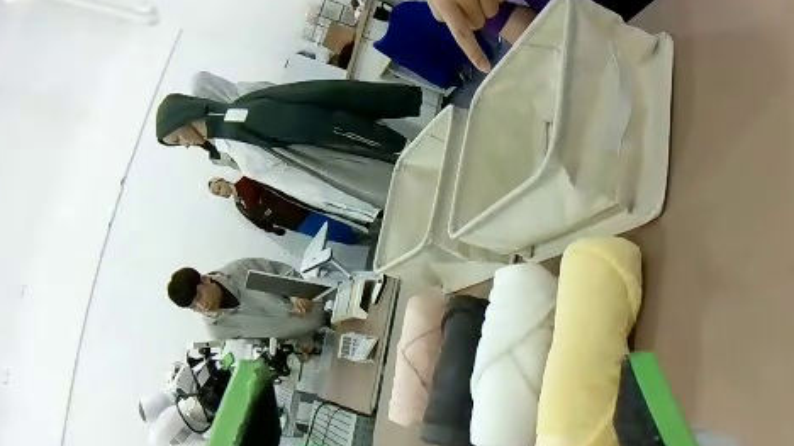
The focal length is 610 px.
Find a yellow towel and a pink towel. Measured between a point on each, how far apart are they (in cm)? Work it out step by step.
Yellow towel: pixel (599, 292), depth: about 54.0 cm
Pink towel: pixel (418, 360), depth: about 97.5 cm
Offset in the image plane: about 25.2 cm
Depth offset = 97.5 - 54.0 = 43.5 cm
Distance = sqrt(offset in the image plane^2 + depth offset^2) = sqrt(25.2^2 + 43.5^2) = 50.3 cm
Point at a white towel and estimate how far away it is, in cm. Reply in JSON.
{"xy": [516, 331], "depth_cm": 66.1}
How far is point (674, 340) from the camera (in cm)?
50.5
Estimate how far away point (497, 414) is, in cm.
63.4
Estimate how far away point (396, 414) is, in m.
0.959
